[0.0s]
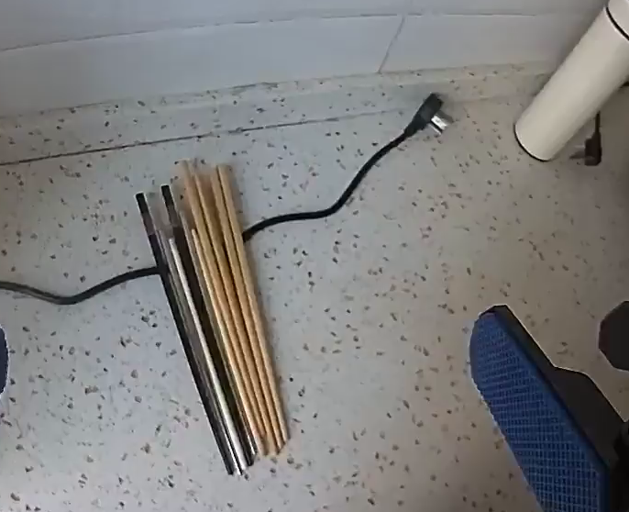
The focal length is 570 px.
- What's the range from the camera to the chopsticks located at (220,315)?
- approx. 44.4 cm
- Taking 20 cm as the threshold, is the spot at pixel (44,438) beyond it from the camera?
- yep
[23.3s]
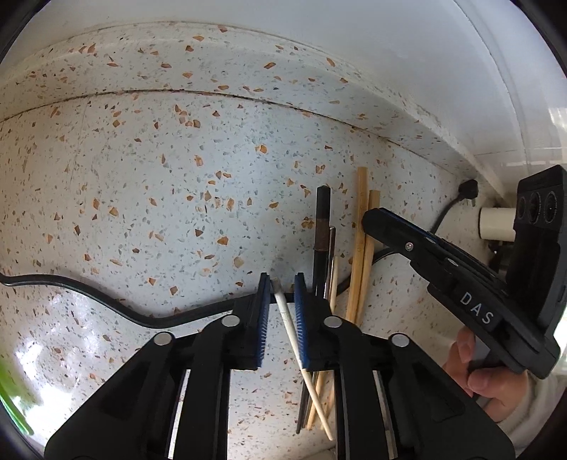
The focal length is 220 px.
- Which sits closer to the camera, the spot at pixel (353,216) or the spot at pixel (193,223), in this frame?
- the spot at pixel (193,223)
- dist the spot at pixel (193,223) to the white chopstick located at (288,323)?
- approx. 8.9 cm
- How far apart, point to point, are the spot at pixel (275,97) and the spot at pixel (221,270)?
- approx. 12.5 cm
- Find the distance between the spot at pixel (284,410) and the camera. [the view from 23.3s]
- approx. 16.5 cm
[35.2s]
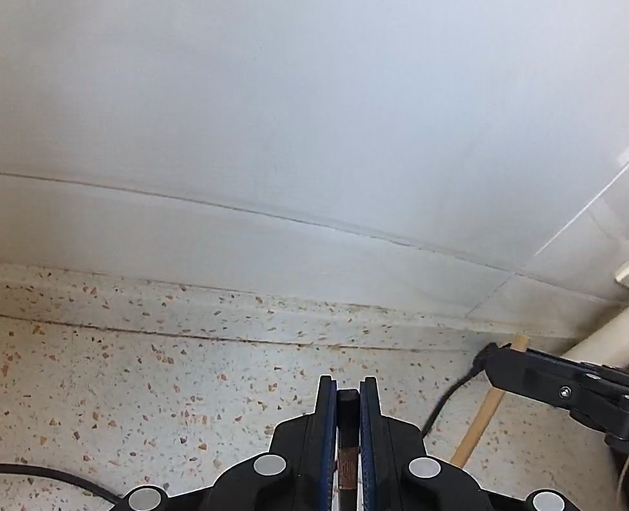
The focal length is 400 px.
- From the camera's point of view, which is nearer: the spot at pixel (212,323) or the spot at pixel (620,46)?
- the spot at pixel (620,46)
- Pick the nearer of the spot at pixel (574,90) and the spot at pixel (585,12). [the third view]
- the spot at pixel (585,12)
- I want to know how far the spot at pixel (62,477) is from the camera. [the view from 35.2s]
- approx. 20.5 cm
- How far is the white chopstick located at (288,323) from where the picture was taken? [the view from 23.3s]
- approx. 13.6 cm
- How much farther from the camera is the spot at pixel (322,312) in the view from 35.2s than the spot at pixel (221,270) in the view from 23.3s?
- 21.4 cm
